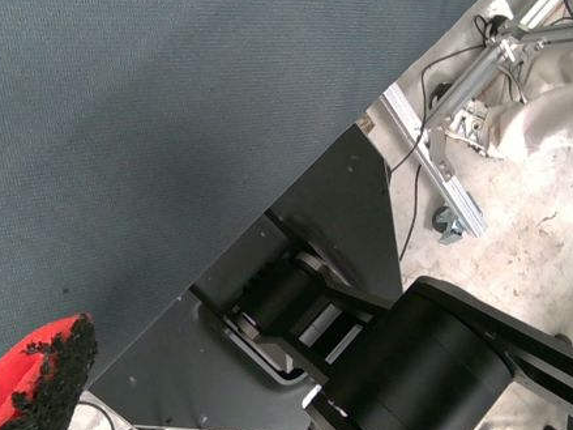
pixel (76, 167) distance from lens ... 0.153m
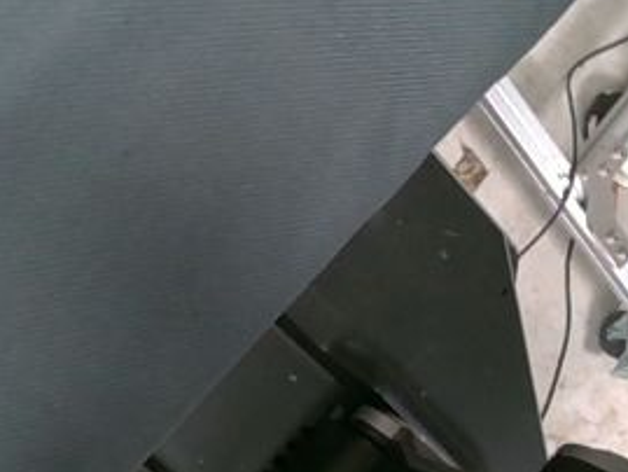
pixel (395, 361) distance from lens ... 0.863m
